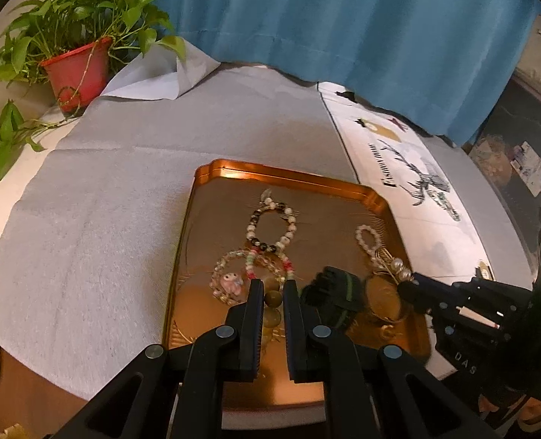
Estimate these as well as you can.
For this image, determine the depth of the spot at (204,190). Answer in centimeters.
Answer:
Around 25.4 centimeters.
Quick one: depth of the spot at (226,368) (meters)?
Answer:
0.059 meters or so.
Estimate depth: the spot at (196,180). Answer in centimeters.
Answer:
Approximately 24.3 centimeters.
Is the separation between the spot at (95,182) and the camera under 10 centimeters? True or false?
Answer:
false
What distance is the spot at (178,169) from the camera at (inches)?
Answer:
10.5 inches, roughly.
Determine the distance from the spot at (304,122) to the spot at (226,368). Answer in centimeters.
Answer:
Around 42.3 centimeters.
